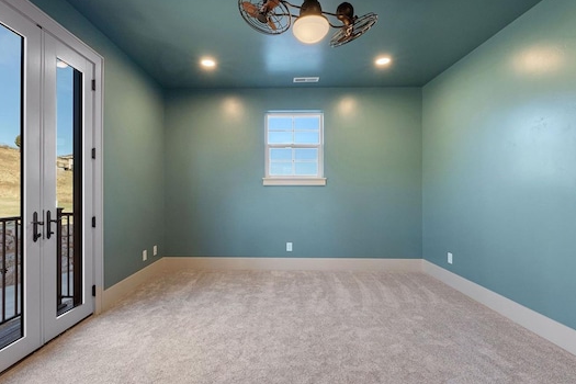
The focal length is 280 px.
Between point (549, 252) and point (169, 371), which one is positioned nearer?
point (169, 371)

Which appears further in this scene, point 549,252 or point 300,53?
point 300,53

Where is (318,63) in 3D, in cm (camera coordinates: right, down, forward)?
(36, -158, 352)

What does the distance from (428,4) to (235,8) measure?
5.37 ft

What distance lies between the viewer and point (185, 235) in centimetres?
432

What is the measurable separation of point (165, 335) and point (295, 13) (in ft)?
9.77

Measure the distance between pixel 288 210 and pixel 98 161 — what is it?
2.61 meters

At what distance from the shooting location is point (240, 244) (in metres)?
4.36

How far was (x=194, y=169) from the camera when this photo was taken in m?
4.34

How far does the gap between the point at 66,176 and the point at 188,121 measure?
87.9 inches

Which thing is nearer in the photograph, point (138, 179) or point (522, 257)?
point (522, 257)

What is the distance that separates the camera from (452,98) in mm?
3777

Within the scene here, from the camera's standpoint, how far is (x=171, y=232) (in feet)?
14.1

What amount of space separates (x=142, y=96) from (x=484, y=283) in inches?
182

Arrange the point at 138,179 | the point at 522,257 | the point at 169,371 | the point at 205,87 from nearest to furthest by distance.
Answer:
the point at 169,371, the point at 522,257, the point at 138,179, the point at 205,87

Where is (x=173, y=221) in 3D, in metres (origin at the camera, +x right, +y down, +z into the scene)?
(-1.80, 0.45, 4.31)

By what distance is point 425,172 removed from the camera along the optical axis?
4.43m

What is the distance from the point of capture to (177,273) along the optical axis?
4043 millimetres

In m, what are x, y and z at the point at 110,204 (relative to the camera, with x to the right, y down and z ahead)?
(-1.91, 0.13, 2.90)

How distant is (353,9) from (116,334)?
3.37 m

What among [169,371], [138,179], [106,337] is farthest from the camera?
[138,179]

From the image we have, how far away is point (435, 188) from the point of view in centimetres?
418

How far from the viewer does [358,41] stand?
9.92 feet
